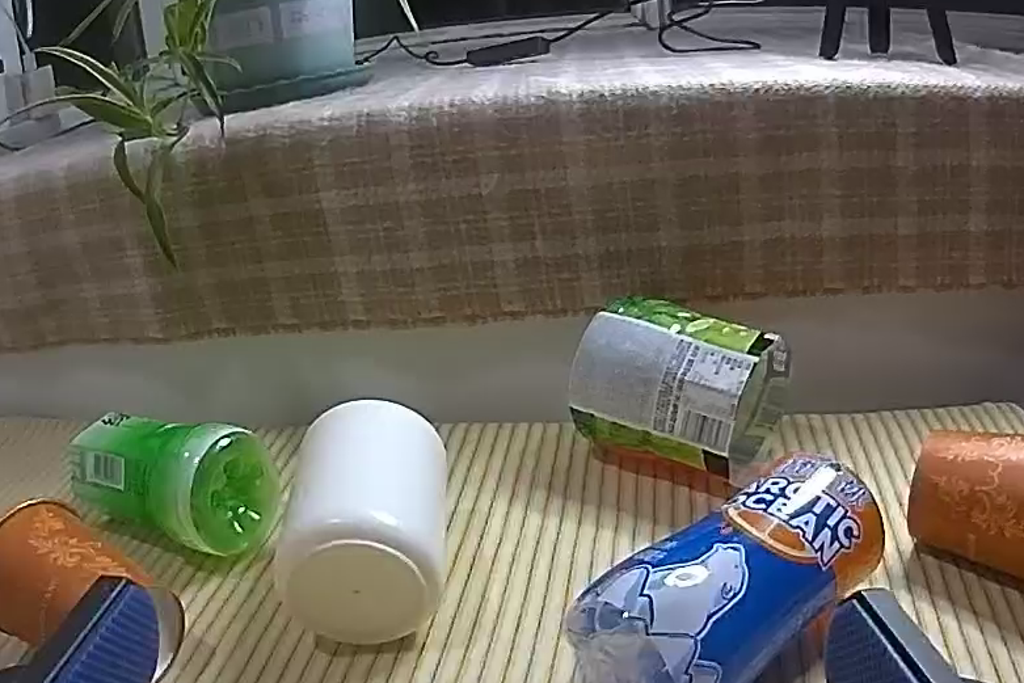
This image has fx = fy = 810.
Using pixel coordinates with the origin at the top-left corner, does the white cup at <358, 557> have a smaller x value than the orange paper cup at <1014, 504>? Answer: Yes
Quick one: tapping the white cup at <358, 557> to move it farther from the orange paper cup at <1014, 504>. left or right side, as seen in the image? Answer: Right
